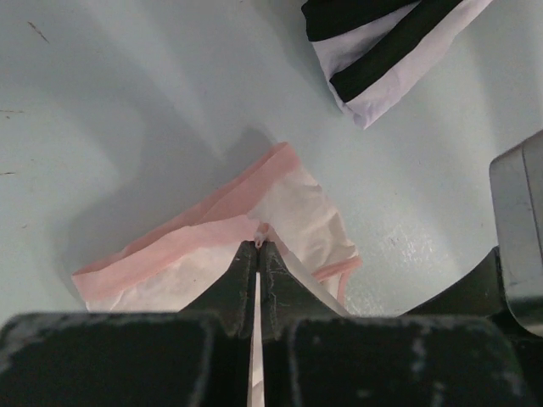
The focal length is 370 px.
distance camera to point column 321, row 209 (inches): 9.5
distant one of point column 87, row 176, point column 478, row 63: point column 478, row 63
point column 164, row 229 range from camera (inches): 7.9
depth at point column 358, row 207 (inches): 10.3
